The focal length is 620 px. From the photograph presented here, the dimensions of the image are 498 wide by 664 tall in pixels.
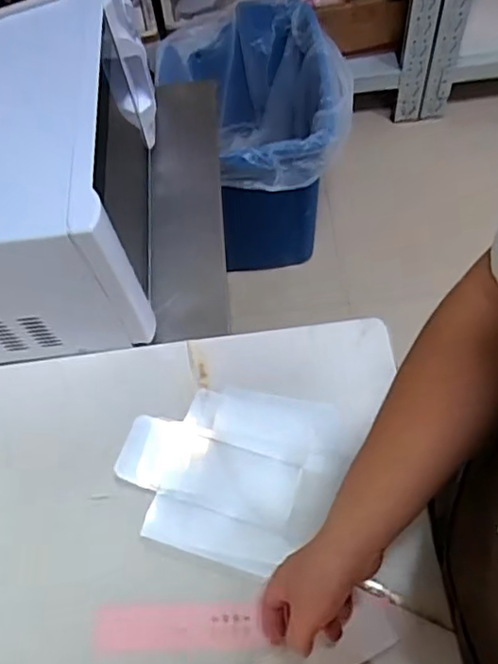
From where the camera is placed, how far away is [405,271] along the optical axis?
7.040 feet

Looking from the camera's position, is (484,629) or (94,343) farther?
(94,343)

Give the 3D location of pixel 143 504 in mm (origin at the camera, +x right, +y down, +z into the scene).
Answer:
(-116, 189, 704)

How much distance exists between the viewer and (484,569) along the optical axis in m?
0.415

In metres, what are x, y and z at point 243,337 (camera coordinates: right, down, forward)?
(-0.007, 0.006, 0.763)

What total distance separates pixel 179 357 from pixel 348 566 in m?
0.359

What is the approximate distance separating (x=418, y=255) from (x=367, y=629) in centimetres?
170.7

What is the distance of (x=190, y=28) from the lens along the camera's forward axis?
4.914 feet

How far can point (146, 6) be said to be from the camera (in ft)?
5.199

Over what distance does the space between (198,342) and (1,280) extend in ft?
0.788

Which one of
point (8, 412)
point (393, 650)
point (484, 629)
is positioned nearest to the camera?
point (484, 629)

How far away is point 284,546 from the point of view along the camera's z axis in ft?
2.142

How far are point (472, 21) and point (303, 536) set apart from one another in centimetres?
154.1

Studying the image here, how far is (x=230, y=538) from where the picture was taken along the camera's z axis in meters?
0.655

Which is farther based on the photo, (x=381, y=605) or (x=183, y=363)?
(x=183, y=363)

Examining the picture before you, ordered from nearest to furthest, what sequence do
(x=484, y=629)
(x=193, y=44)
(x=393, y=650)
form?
(x=484, y=629), (x=393, y=650), (x=193, y=44)

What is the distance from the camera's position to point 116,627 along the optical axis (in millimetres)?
625

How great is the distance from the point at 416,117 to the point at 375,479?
1747 mm

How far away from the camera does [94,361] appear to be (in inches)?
30.29

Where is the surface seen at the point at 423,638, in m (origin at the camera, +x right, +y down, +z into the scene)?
(0.164, 0.285, 0.594)

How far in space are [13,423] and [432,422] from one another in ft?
1.567

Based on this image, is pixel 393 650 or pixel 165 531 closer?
pixel 393 650

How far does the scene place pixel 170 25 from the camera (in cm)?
165.0
